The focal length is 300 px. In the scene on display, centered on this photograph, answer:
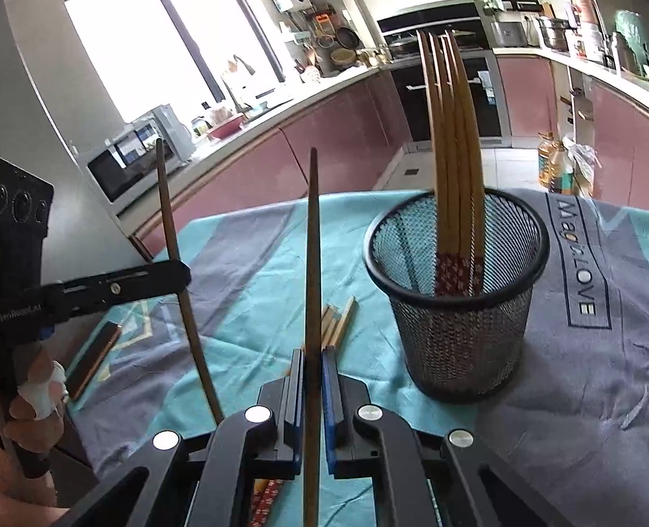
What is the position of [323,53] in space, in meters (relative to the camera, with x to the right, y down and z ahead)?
(0.016, -1.883, 2.156)

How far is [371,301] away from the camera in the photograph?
0.247m

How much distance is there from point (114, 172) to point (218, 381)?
34.47 inches

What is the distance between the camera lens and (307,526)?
0.086 m

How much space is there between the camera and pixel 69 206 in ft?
1.458

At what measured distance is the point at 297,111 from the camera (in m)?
1.190

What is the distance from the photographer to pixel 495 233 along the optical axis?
15.2 centimetres

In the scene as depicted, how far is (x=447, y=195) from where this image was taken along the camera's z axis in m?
0.149

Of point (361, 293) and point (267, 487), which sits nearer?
point (267, 487)

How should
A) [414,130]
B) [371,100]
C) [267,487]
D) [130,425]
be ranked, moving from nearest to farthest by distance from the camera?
[267,487]
[130,425]
[371,100]
[414,130]

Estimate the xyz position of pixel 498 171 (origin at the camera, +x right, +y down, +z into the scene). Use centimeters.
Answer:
(116.4, -63.3, 166.1)

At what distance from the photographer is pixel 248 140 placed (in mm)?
976

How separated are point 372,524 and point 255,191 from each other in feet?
3.362

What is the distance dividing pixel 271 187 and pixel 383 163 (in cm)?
119.5

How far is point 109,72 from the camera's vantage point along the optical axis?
0.974 meters

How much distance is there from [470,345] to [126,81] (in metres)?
1.777

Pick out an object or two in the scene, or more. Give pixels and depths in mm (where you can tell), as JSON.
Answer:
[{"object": "dark flat bar", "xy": [92, 361], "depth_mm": 330}, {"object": "black mesh cup", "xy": [459, 308]}]

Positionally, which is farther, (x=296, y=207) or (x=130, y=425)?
(x=296, y=207)
